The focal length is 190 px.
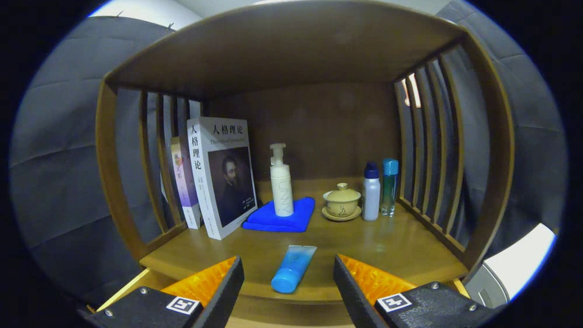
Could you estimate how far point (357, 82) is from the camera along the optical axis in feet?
1.49

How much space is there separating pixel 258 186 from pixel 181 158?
23.4 cm

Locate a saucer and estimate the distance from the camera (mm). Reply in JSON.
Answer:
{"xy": [343, 216], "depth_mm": 380}

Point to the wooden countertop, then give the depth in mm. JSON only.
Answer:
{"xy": [403, 246], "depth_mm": 253}

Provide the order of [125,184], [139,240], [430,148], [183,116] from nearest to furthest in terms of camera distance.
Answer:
[139,240]
[430,148]
[183,116]
[125,184]

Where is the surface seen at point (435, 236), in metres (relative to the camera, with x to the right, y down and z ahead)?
(0.267, 0.145, 0.252)

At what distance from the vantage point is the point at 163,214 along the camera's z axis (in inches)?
12.83

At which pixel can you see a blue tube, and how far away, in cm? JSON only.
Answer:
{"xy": [292, 268], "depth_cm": 21.0}

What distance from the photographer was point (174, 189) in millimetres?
386

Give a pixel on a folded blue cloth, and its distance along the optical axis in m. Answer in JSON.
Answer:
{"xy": [280, 222], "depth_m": 0.372}

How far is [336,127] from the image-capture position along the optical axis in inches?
19.21

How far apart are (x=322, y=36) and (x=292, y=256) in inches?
14.80

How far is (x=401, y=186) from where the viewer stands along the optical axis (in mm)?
443

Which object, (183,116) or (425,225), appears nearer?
(425,225)

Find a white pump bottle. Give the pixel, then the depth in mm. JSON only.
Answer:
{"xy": [280, 182], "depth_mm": 411}

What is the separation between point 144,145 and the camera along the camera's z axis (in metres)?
0.29

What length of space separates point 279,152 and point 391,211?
0.30 m

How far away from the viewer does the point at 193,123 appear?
0.32 metres

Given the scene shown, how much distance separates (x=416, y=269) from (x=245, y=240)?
1.003 feet

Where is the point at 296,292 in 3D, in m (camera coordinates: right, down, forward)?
(0.008, 0.182, 0.188)

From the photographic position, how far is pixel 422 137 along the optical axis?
1.093 feet

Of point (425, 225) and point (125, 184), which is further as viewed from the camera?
point (125, 184)
